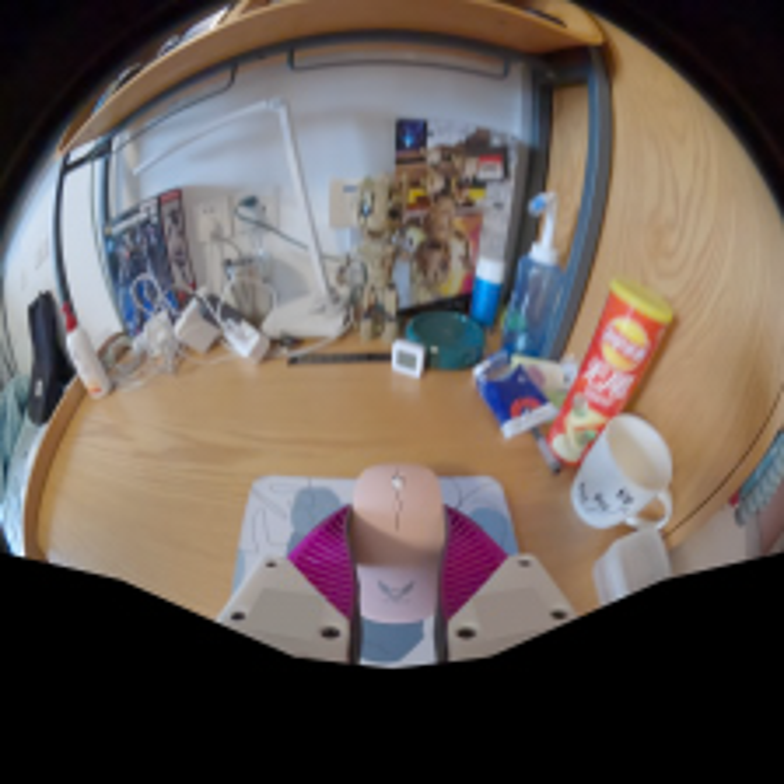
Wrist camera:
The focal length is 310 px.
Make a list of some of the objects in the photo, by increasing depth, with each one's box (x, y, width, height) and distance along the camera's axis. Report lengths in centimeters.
- red chip canister: [546, 280, 126, 186]; 20.1 cm
- white mug: [570, 413, 102, 115]; 24.9 cm
- mouse pad: [231, 476, 287, 192]; 27.2 cm
- blue tissue pack: [472, 350, 84, 88]; 37.2 cm
- clear blue pump bottle: [504, 192, 60, 165]; 37.5 cm
- small white digital clock: [392, 340, 35, 38]; 42.3 cm
- white power adapter: [224, 318, 46, 46]; 42.5 cm
- white power adapter: [175, 298, 45, 56]; 43.0 cm
- white power adapter: [144, 312, 34, 59]; 44.1 cm
- blue bottle: [469, 256, 35, 73]; 45.7 cm
- green round container: [406, 312, 80, 59]; 45.9 cm
- white desk lamp: [133, 98, 213, 242]; 52.1 cm

